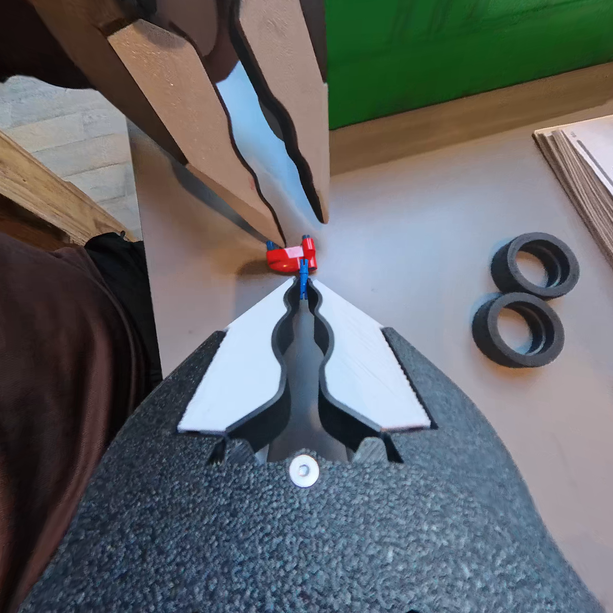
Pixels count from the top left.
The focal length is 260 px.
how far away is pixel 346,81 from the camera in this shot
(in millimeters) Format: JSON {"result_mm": 163}
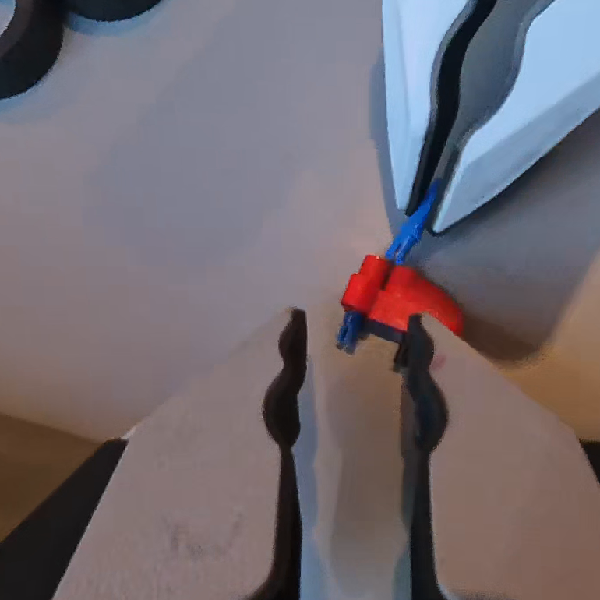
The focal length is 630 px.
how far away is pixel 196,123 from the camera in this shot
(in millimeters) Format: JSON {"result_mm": 193}
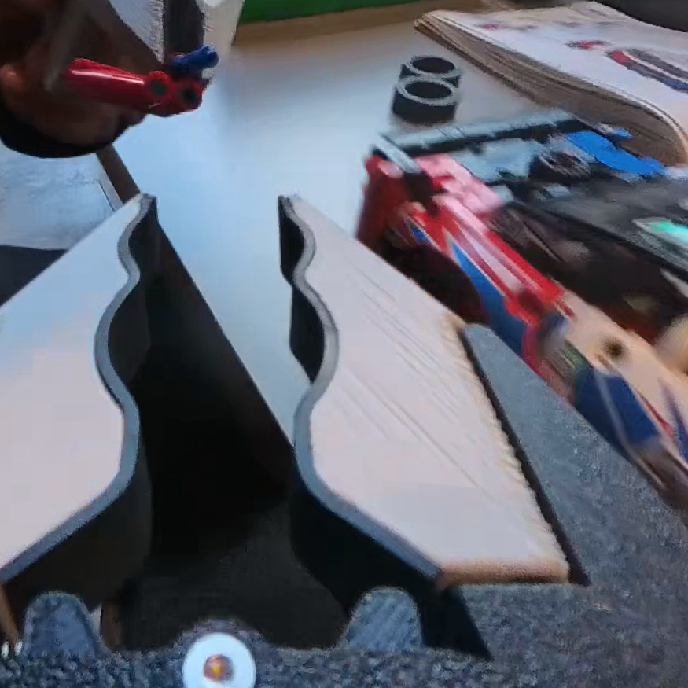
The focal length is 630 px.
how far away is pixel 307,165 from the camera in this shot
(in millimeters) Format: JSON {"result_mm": 358}
